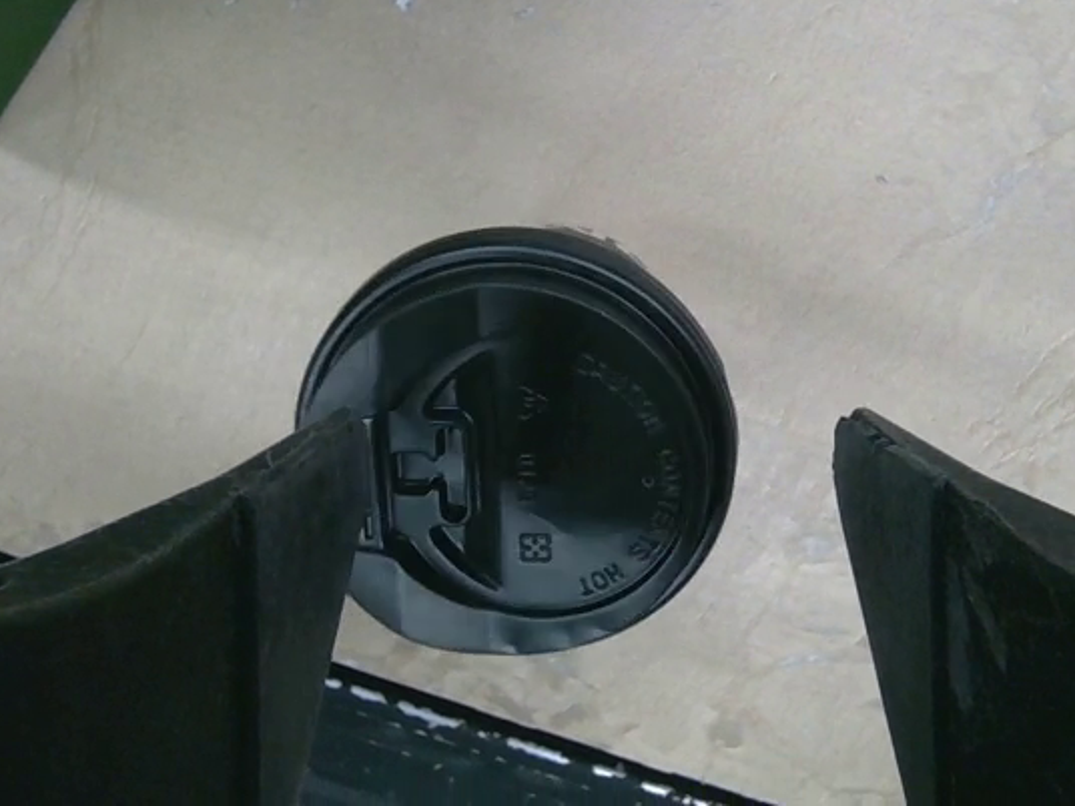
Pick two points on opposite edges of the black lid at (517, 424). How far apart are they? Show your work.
Real span ~ 8.5 cm
Edge pixels: (454, 234), (591, 643)
Span in the image = sqrt((591 - 454)**2 + (643 - 234)**2) = 431 px
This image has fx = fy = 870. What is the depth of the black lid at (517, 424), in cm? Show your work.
Distance from the camera = focal length * real span / span in the image = 870 * 8.5 / 431 = 17.2 cm
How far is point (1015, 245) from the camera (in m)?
0.26
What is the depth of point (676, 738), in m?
0.32
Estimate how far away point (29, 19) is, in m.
0.26
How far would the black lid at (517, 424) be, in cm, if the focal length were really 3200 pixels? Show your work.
Distance from the camera = focal length * real span / span in the image = 3200 * 8.5 / 431 = 63.1 cm
